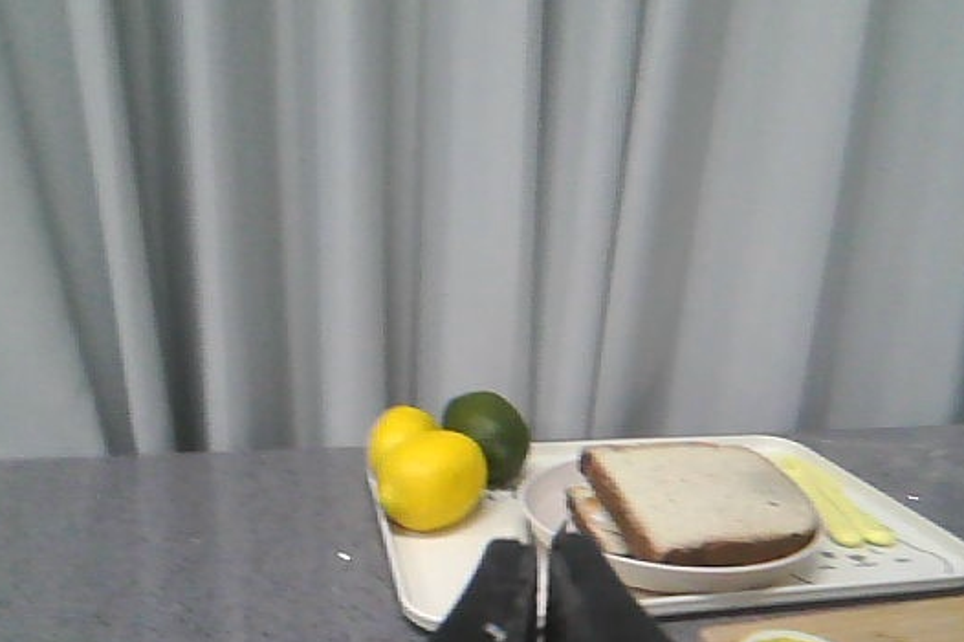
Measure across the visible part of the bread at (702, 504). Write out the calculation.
Physical span ≈ 13.9 cm
Endpoints: (602, 504), (810, 504)
Span in pixels = 810 - 602 = 208 px
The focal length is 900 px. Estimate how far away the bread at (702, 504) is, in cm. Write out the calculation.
Depth = focal length * physical span / span in pixels = 900 * 13.9 / 208 = 60.1 cm
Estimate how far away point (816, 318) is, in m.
0.87
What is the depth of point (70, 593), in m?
0.51
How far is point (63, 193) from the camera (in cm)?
67.9
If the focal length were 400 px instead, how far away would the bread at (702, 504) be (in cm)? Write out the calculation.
Depth = focal length * physical span / span in pixels = 400 * 13.9 / 208 = 26.7 cm
